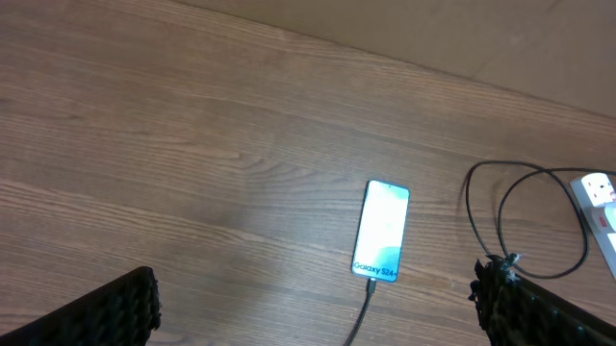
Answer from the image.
How much distance separates the camera from the phone @ 375,264 in mm? Return JSON. -> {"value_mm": 500}
Check the length of the phone @ 375,264. I need it in mm. Return JSON. -> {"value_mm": 157}
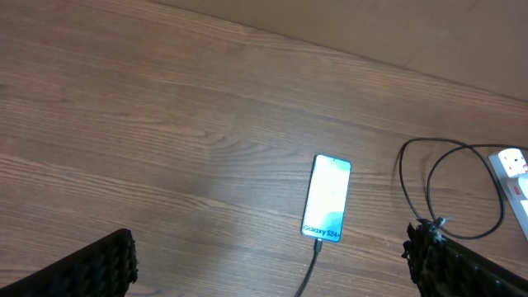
How much distance separates the camera from the phone @ 323,219 in mm? Return JSON. -> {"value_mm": 504}
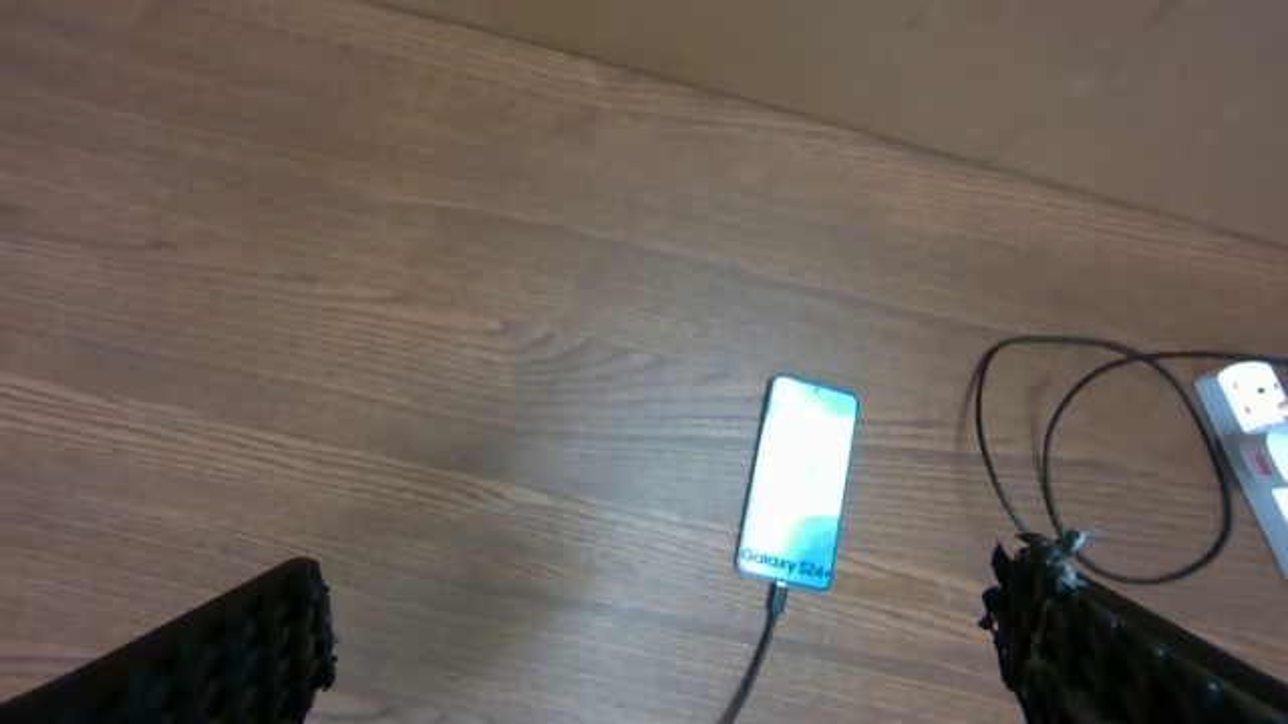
How much distance separates the camera from the phone @ 789,541 in mm? Return JSON. -> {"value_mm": 502}
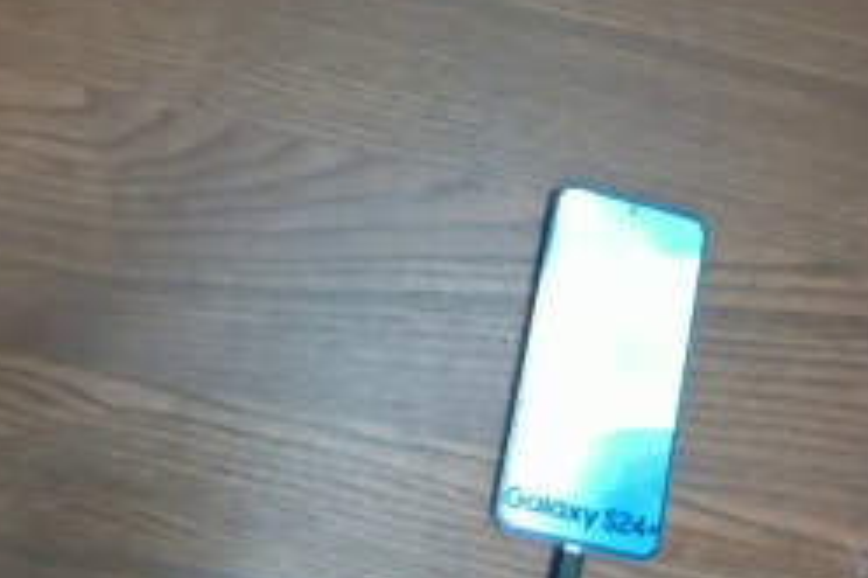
How much distance separates the camera from the phone @ 589,460 in mm? Return JSON. -> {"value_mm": 504}
